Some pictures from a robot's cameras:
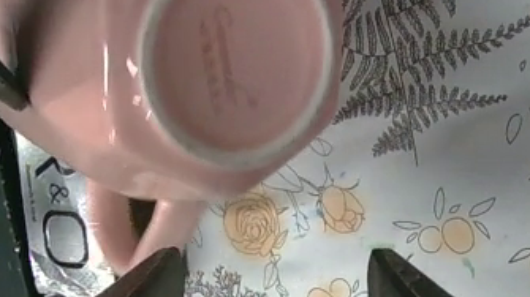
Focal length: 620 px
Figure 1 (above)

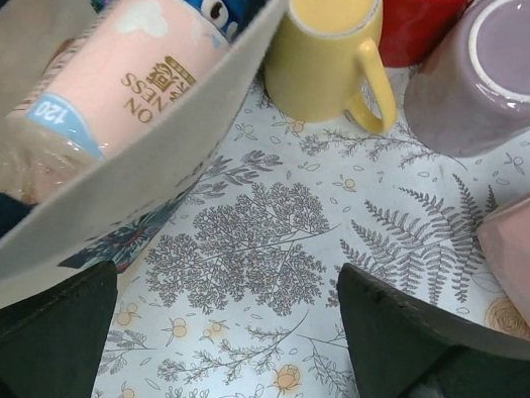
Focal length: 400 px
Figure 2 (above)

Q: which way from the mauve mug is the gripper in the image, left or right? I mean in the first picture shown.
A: right
